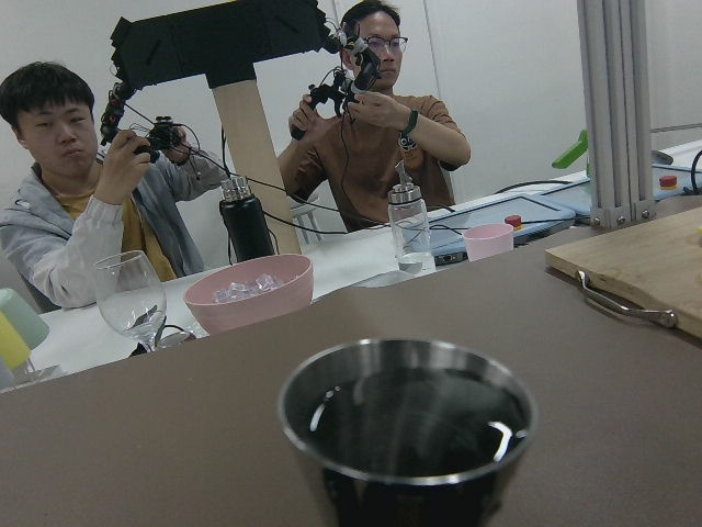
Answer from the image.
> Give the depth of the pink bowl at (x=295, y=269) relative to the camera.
81.4 centimetres
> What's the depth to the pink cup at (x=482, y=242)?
74.8 centimetres
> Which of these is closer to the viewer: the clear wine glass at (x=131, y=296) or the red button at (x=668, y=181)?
the clear wine glass
